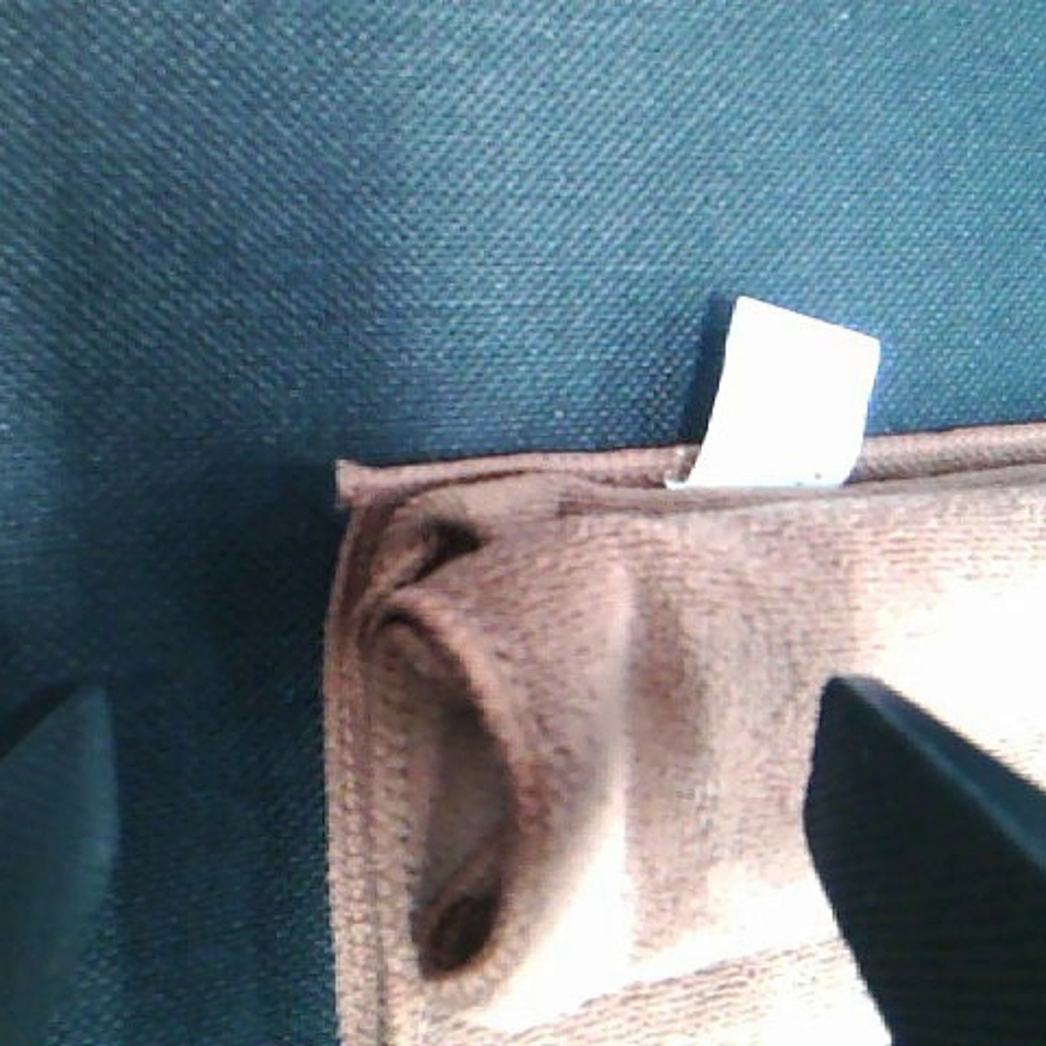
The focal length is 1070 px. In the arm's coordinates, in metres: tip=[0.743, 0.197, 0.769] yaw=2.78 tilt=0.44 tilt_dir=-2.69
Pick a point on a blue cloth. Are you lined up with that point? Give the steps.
Blue cloth: pixel (120, 262)
Spot straight below the gripper: (438, 736)
Error right in the image ~ -0.036 m
Error up in the image ~ 0.057 m
Image right, in the arm's axes = (cos(yaw), sin(yaw)) = (cos(2.78), sin(2.78)) = (-0.935, 0.354)
Image up, in the arm's axes = (-sin(yaw), cos(yaw)) = (-0.354, -0.935)
Move = error right * image right + error up * image up = -0.036 * (-0.935, 0.354) + 0.057 * (-0.354, -0.935) = (0.013, -0.066) m
New position = tip + move = (0.743, 0.197) + (0.013, -0.066) = (0.756, 0.131) m
Length of the move = sqrt(0.013**2 + (-0.066)**2) = 0.067 m
Lined up (within 0.02 m)? 0.067 >= 0.02, so no
